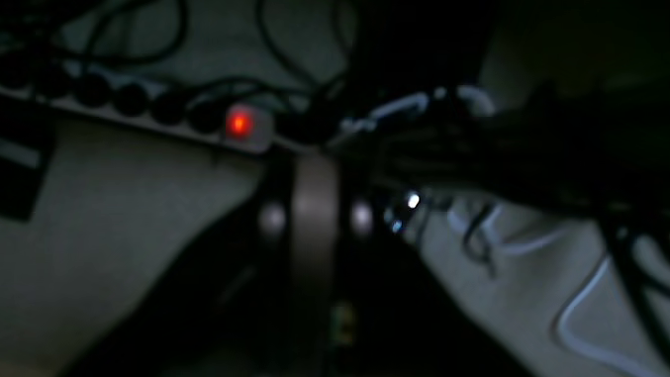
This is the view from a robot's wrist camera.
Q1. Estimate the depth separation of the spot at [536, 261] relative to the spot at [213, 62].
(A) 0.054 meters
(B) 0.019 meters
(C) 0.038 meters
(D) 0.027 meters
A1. (A)

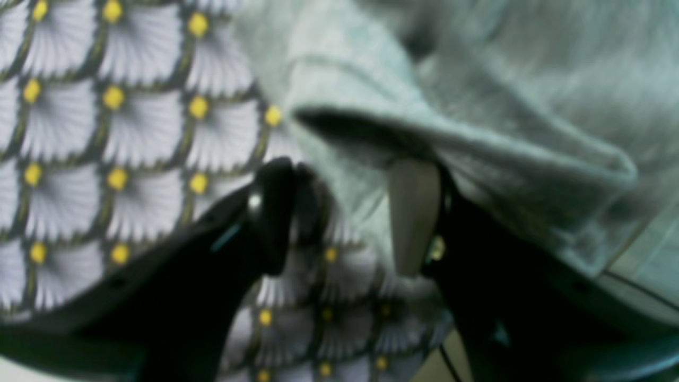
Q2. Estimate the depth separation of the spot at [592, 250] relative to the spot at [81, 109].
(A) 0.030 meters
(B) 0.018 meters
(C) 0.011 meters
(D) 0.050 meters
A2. (A)

